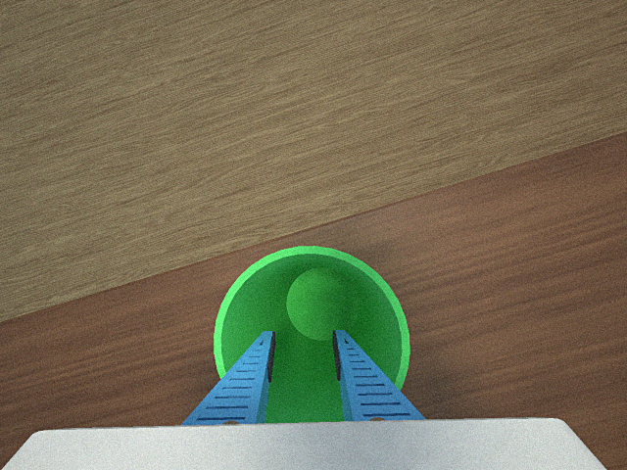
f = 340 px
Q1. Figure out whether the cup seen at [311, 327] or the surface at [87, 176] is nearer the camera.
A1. The cup seen at [311, 327] is nearer the lens.

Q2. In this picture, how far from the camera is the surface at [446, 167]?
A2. Looks like 1.073 m.

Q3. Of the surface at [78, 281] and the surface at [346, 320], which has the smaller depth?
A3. Closer: the surface at [346, 320]

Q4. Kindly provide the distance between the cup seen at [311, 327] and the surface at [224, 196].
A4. Roughly 0.979 m in a straight line.

